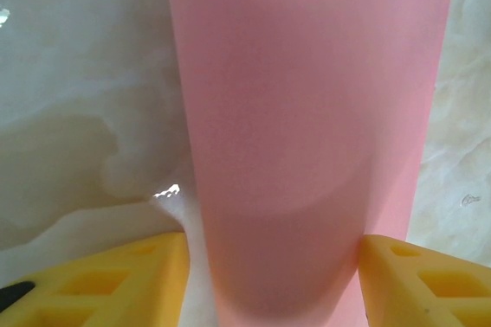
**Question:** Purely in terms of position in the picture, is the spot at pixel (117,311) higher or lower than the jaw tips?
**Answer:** Lower

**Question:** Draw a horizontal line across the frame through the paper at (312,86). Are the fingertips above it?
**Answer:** No

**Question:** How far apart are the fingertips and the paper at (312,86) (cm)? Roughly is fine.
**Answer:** Roughly 5cm

